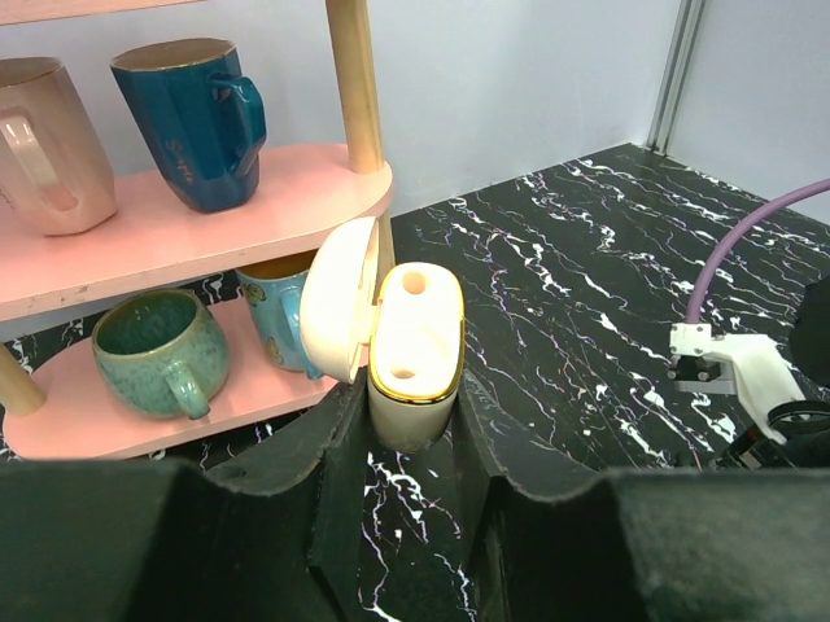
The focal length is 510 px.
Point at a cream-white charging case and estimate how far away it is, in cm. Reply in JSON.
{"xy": [410, 331], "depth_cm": 12.9}
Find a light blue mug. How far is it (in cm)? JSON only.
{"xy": [272, 284], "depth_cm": 41.7}
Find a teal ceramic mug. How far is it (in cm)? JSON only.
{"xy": [179, 342], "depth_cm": 41.0}
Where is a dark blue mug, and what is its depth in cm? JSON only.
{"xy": [197, 110], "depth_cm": 34.0}
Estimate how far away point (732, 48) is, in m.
0.774
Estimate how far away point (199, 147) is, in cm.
35.7
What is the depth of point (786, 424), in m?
0.273
